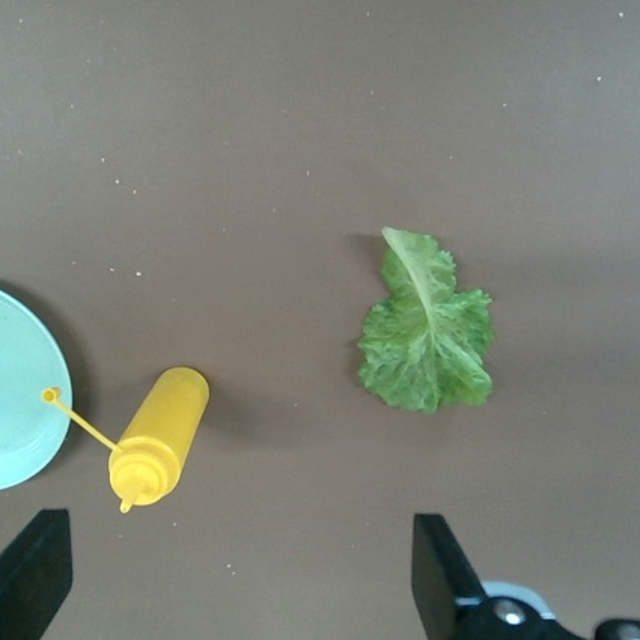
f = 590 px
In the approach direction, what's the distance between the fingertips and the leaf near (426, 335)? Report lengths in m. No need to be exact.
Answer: approximately 0.32 m
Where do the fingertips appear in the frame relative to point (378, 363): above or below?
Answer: below
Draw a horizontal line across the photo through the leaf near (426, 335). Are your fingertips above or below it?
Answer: below
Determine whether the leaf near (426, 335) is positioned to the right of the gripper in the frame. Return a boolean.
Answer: true
